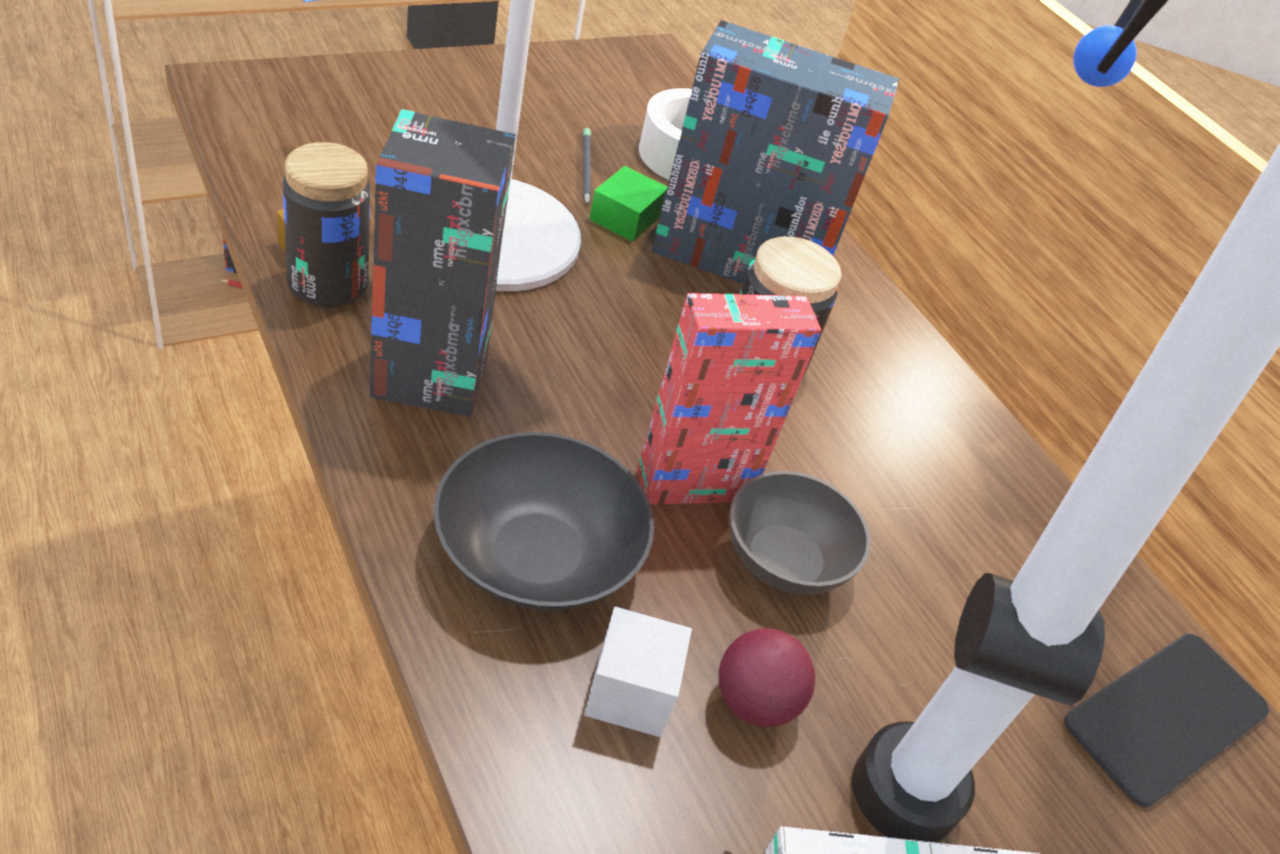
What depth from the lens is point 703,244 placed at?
1037 millimetres

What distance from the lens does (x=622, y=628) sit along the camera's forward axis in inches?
27.70

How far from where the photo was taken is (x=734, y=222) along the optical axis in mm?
1012

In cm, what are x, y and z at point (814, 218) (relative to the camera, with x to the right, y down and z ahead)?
(15.3, -18.3, 98.5)

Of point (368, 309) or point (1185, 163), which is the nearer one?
point (368, 309)

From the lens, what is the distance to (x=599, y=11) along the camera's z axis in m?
3.03

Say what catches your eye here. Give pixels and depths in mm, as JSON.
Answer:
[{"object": "block", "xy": [628, 203], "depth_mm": 1049}, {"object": "box", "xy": [436, 259], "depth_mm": 765}]

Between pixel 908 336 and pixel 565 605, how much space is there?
1.599 ft

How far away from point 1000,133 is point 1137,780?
0.81 m

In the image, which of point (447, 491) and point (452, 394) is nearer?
point (447, 491)

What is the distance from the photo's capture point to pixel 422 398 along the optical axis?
861 millimetres

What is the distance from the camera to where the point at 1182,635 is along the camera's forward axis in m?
0.85

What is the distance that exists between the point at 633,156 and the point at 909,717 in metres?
0.66

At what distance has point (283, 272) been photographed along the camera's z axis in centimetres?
94.4

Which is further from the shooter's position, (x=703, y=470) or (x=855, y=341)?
(x=855, y=341)

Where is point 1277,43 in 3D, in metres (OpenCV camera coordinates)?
(1.977, -1.189, 3.482)

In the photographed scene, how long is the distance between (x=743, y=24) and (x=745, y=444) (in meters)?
2.60

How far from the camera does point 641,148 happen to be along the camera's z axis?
1.17m
